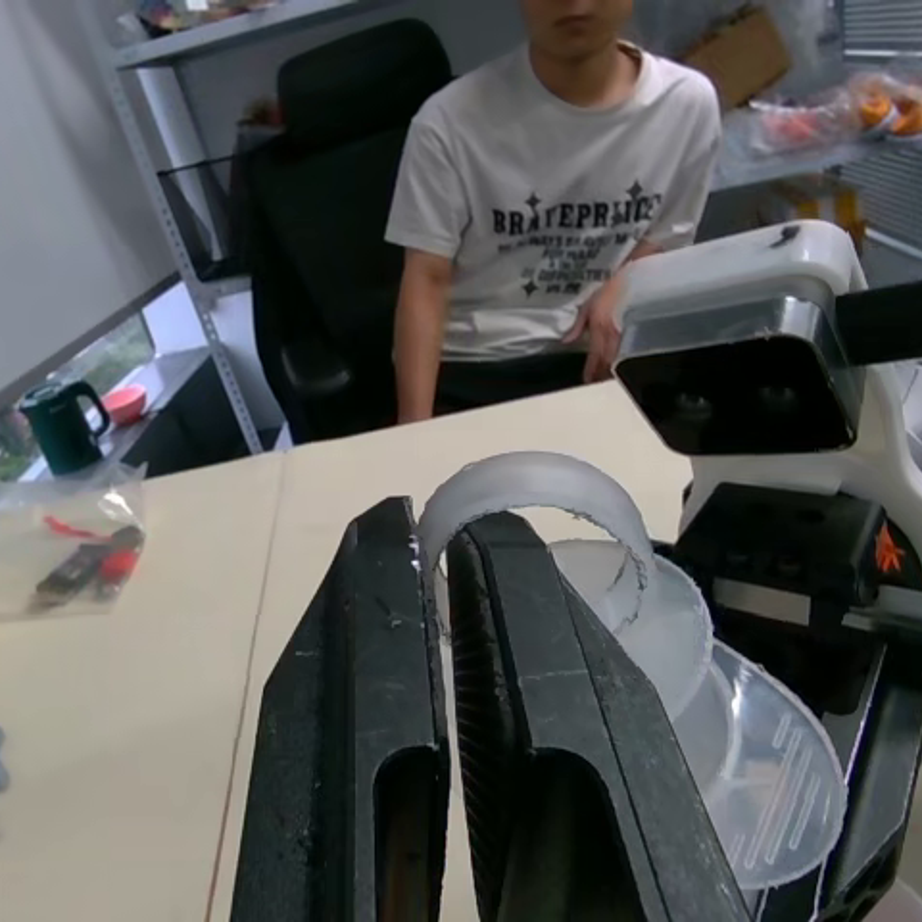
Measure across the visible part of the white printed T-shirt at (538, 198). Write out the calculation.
Actual size ≈ 44.2 cm
Edges: (432, 252), (717, 110)
Size in the image = √((717 − 432)² + (252 − 110)²) = 318 px
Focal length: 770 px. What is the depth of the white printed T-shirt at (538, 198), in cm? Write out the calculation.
Distance = focal length × actual size ÷ size in the image = 770 × 44.2 ÷ 318 = 107.0 cm
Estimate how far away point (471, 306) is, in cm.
116.3
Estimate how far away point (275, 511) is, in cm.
61.4
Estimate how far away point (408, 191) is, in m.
1.10
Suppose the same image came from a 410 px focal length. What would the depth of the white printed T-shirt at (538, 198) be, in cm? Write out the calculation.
Distance = focal length × actual size ÷ size in the image = 410 × 44.2 ÷ 318 = 57.0 cm
